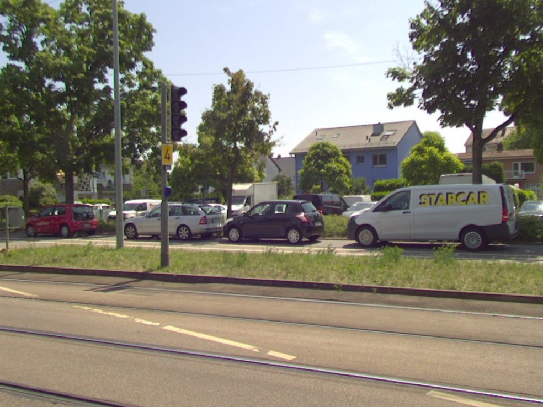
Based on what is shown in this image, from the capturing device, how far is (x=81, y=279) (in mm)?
10633

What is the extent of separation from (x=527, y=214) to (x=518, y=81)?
4323 millimetres

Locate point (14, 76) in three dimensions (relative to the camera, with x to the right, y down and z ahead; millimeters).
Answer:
(-12046, -5802, 25450)

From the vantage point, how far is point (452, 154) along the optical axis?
141ft

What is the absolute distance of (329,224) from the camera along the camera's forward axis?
21.2 meters

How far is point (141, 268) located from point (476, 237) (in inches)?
382

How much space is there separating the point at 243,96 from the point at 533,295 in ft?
51.0

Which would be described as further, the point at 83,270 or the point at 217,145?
the point at 217,145

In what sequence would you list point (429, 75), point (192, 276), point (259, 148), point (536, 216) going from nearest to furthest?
point (192, 276)
point (429, 75)
point (536, 216)
point (259, 148)

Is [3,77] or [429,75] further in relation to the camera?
[3,77]

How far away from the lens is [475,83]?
1808 cm

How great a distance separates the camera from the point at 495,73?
1680cm

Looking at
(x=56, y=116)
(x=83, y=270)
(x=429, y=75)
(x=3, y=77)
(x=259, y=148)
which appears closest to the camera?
(x=83, y=270)

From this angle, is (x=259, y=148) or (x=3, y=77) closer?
(x=259, y=148)

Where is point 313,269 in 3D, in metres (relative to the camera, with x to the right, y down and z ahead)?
(0.77, 1.18, 10.12)

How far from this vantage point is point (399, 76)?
59.7 ft

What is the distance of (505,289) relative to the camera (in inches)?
317

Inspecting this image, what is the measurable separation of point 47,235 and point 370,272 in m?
21.8

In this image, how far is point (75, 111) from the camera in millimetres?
27821

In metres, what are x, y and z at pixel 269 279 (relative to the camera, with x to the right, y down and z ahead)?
(-0.04, 1.27, 9.46)

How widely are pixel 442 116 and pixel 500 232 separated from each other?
5370 millimetres

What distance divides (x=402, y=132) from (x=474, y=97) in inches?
1707

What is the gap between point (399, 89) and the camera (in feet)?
63.9
